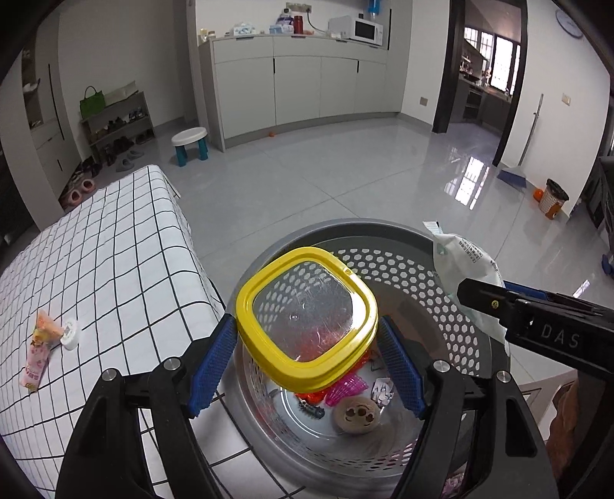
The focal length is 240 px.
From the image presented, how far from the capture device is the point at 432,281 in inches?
10.13

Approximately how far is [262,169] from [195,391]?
1.360 m

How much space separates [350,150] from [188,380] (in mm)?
1649

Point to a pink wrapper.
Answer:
(40,346)

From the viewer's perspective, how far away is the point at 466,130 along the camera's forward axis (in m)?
2.461

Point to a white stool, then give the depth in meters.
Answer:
(189, 136), 1.247 meters

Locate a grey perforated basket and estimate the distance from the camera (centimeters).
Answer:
(357, 227), 25.0 centimeters

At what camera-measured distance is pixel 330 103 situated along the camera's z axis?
1.698 metres

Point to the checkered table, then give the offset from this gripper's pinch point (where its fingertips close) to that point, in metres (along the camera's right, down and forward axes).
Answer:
(115, 250), offset (-0.273, -0.045, 0.123)

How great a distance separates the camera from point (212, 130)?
147.9 cm

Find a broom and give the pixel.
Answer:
(518, 169)

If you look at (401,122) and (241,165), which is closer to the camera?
(241,165)

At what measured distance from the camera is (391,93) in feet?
6.464

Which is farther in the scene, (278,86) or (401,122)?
(401,122)

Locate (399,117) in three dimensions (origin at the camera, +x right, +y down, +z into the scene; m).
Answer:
(1.077, -1.639, 2.255)

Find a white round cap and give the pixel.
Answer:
[70, 334]

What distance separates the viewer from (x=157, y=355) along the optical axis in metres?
0.168

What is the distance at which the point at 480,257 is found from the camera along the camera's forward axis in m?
0.130

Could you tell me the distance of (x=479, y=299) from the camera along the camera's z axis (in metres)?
0.114

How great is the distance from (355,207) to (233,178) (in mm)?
690

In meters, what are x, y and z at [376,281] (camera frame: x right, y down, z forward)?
(0.092, 0.032, 0.305)

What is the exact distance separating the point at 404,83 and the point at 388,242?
274.6 cm

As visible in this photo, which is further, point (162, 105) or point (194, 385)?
point (162, 105)
